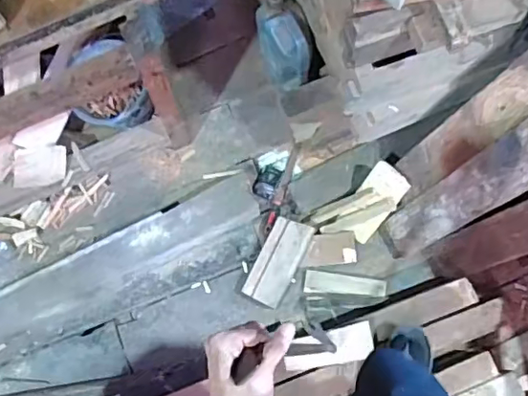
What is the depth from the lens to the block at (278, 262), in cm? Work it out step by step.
Opposite edges: (300, 222), (257, 304)
Real span parallel to the image plane ≈ 25.1 cm
Span in pixels = √((300 - 257)² + (304 - 222)²) = 93 px
Focal length ≈ 550 px
Depth = focal length × real span / span in pixels = 550 × 25.1 / 93 = 148.4 cm
